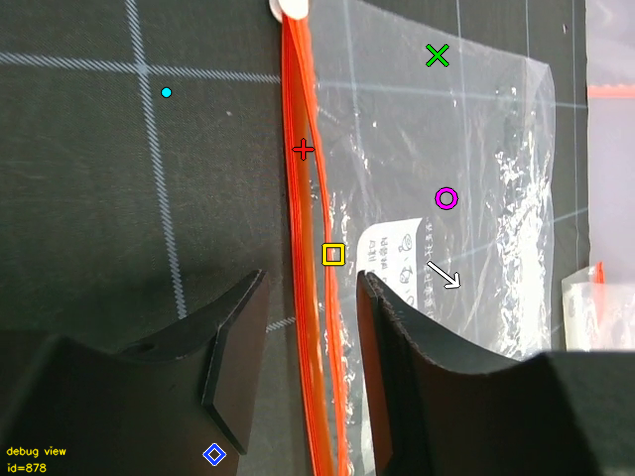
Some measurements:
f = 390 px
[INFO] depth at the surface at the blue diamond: 0.084 metres
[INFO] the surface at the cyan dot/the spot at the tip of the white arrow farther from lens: the spot at the tip of the white arrow
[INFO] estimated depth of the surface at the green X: 0.244 metres
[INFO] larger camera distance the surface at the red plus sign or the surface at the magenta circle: the surface at the magenta circle
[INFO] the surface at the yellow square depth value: 0.197 metres
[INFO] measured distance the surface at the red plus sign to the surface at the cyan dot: 0.063 metres
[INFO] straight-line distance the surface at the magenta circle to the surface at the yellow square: 0.103 metres
